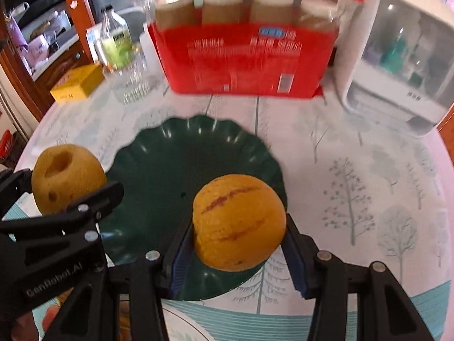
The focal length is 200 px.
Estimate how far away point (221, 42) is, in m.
0.231
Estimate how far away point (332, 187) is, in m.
0.244
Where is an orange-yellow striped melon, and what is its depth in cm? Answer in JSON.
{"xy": [239, 220], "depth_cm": 9.1}
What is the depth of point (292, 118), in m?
0.306
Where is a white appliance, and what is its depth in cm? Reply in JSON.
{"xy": [390, 83], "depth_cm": 21.6}
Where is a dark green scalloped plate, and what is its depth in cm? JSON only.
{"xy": [169, 162], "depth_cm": 25.6}
